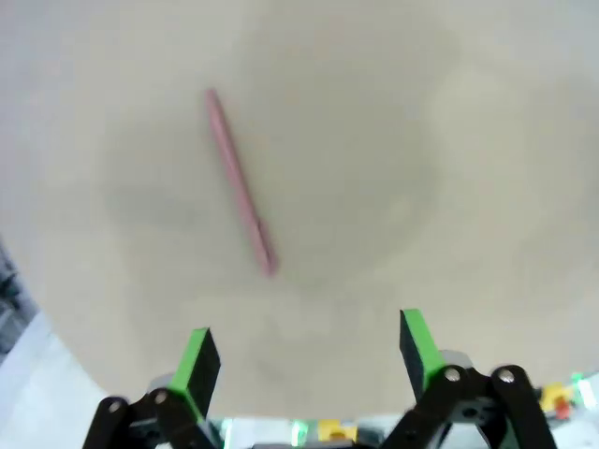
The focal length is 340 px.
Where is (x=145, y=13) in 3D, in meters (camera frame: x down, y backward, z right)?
(-0.138, -0.167, -0.098)

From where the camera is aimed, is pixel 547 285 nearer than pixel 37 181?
No

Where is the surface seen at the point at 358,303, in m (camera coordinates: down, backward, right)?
(0.060, -0.281, 0.049)

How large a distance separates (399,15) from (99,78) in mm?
198

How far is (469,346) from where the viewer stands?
1.009ft

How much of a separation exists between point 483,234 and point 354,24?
0.177 meters

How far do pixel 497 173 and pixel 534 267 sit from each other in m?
0.109

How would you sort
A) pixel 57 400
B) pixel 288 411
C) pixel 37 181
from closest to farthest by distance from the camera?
1. pixel 37 181
2. pixel 288 411
3. pixel 57 400

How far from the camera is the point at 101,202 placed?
24.3cm

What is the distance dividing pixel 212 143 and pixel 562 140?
25.1 centimetres

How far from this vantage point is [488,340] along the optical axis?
0.303 metres

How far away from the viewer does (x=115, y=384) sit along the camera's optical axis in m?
0.399

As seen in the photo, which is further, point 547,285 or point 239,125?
point 547,285

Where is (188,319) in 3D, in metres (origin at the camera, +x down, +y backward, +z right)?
(0.083, -0.305, -0.107)

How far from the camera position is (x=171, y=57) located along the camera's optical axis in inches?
7.22

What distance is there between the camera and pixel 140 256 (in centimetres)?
26.9

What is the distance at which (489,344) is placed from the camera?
12.07 inches

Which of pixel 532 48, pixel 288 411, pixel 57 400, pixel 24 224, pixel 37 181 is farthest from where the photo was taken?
pixel 57 400

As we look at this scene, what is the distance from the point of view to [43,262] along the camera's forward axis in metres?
0.285

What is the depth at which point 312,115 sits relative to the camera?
7.92 inches

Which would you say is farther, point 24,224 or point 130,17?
point 24,224

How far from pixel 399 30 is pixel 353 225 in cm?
13.6

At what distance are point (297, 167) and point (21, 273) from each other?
1.123 ft
